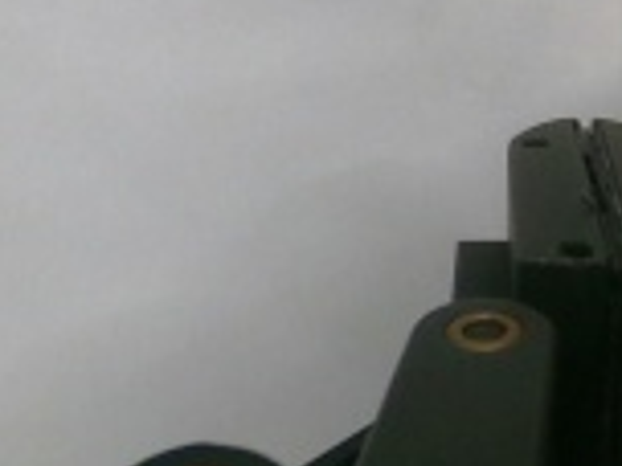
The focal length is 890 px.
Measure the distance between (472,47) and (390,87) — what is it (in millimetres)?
15

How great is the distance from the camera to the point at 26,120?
140mm

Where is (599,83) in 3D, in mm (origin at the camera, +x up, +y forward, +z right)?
(23, 131, 44)

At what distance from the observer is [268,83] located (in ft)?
0.454

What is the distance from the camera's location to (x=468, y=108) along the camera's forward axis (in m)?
0.132

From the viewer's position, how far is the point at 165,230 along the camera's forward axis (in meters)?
0.129

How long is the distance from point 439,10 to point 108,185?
57 millimetres

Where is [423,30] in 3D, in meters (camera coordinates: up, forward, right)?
(0.032, 0.140, 0.018)

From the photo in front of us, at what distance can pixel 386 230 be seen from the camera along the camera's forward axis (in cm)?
12.4

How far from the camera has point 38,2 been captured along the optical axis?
150 millimetres

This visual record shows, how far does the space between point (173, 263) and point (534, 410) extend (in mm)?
73

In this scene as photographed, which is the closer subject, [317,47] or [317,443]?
[317,443]

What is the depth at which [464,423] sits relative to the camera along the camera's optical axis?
6.2 cm

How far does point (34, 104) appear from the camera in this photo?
0.464 feet

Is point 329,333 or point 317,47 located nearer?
point 329,333

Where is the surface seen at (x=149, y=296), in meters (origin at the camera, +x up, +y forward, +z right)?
(-0.008, 0.125, -0.020)

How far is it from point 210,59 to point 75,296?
41 mm

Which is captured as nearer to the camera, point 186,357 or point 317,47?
point 186,357

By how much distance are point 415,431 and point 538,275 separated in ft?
0.067

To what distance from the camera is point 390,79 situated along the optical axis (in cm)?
13.6

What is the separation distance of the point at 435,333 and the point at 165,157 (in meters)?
0.072
